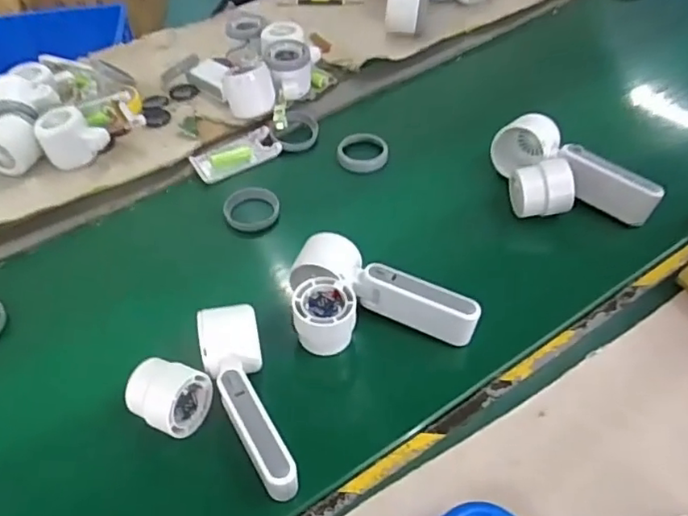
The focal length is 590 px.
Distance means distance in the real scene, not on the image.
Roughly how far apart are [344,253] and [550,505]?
0.880ft

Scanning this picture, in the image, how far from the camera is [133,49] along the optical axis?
976 mm

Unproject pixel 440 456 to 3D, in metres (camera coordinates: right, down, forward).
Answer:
(0.073, 0.153, 0.451)

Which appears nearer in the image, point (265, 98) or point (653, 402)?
point (653, 402)

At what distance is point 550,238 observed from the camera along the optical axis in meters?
0.689

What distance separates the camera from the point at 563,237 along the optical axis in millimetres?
689

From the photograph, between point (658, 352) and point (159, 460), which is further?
point (159, 460)

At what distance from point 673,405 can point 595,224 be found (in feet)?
0.807

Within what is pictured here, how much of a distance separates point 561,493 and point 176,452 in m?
0.391

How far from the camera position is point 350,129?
0.786 metres

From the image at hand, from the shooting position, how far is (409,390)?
57.3 centimetres

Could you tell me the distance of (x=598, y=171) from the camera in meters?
0.649

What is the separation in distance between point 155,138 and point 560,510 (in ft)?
2.010

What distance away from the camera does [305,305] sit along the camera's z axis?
20.26 inches

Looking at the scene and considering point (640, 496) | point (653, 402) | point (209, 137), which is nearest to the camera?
point (640, 496)

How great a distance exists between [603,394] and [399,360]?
0.176 metres

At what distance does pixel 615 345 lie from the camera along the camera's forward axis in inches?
20.80

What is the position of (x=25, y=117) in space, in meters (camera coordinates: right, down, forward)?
(-0.397, -0.174, 0.716)

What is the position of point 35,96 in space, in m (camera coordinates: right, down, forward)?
(-0.391, -0.204, 0.731)

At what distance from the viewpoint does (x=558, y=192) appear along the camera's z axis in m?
0.630

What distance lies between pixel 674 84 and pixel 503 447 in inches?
66.04

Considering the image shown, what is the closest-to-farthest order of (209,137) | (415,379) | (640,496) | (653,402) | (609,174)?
(640,496), (653,402), (415,379), (609,174), (209,137)

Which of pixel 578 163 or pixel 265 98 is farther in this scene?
pixel 265 98
